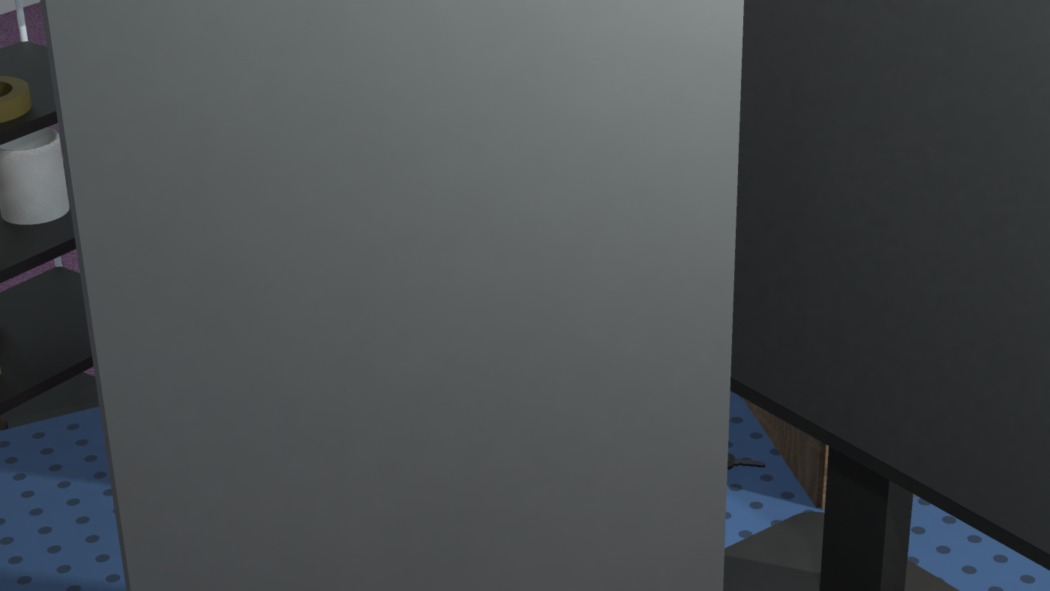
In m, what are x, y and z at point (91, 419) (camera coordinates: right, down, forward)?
(-0.370, 0.106, 1.508)

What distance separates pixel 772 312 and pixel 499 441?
37.7 centimetres

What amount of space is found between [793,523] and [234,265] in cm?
63.0

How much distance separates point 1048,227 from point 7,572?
30.97 inches

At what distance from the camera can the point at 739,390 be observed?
4.083ft

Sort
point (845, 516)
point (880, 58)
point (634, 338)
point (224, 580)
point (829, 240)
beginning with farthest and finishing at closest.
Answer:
point (845, 516) → point (829, 240) → point (880, 58) → point (224, 580) → point (634, 338)

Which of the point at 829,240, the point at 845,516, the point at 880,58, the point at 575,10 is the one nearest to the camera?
the point at 575,10

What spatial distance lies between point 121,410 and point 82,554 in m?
0.498

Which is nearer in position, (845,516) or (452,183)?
(452,183)

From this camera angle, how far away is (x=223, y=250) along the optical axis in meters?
0.826

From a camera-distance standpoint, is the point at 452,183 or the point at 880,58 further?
the point at 880,58

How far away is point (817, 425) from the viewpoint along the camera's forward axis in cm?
118.5

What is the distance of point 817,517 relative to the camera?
4.376ft

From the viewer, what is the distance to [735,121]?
30.87 inches

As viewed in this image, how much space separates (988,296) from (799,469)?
39.1cm

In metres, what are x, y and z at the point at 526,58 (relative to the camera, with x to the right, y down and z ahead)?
(0.001, -0.104, 0.776)

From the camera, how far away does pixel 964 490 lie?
3.572 feet

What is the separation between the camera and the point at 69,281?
8.167 ft

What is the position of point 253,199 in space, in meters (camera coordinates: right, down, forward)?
(-0.125, -0.044, 0.813)

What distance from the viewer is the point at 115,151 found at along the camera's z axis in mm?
806

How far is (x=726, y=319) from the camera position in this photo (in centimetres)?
82.8

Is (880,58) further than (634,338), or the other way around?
(880,58)

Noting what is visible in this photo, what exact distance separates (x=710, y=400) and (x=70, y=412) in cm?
179.0
